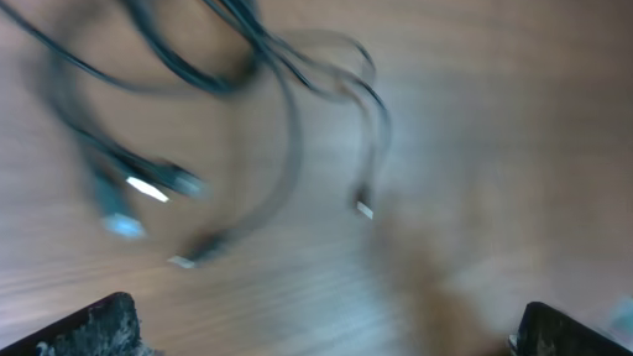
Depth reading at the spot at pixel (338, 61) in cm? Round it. 32 centimetres
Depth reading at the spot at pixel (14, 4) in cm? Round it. 21 centimetres
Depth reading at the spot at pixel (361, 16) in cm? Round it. 33 centimetres
